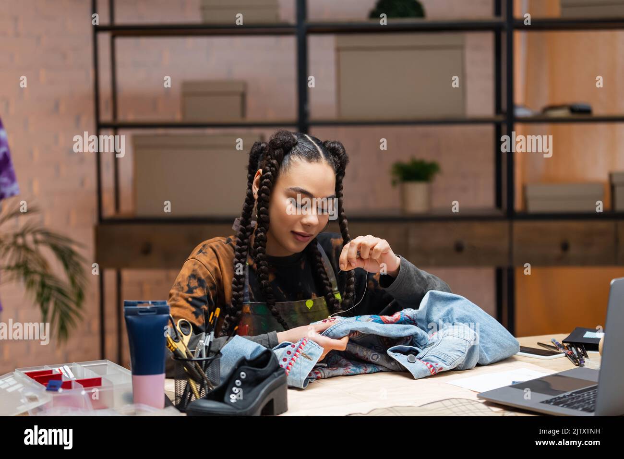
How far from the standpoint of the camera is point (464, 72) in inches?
128

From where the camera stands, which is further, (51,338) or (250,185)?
(51,338)

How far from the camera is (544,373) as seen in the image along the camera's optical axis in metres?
1.25

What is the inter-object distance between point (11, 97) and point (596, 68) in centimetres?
324

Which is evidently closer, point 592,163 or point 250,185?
point 250,185

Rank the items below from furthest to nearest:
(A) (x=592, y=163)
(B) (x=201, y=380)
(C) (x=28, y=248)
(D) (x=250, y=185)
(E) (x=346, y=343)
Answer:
(A) (x=592, y=163), (C) (x=28, y=248), (D) (x=250, y=185), (E) (x=346, y=343), (B) (x=201, y=380)

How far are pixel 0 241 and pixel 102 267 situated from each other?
1.60 ft

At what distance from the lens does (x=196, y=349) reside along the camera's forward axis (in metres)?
1.08

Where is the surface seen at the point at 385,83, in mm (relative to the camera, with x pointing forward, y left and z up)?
(3129, -364, 724)

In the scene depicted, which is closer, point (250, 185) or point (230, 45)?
point (250, 185)

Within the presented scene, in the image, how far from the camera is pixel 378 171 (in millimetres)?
3768

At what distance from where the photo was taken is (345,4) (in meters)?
3.68

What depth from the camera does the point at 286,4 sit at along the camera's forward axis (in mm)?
3607

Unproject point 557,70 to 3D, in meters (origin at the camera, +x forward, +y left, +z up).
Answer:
(3.67, -1.43, 0.93)

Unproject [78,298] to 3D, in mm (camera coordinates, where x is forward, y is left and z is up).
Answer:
(3266, 1213, -360)

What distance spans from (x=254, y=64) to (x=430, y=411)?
3.00m

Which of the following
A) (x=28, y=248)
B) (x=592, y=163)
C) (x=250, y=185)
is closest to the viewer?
(x=250, y=185)

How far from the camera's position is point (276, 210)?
1.52 metres

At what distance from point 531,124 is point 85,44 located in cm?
260

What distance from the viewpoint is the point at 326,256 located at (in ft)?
5.55

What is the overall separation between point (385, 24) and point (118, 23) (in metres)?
1.57

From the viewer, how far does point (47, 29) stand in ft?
11.5

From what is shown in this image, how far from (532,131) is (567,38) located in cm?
55
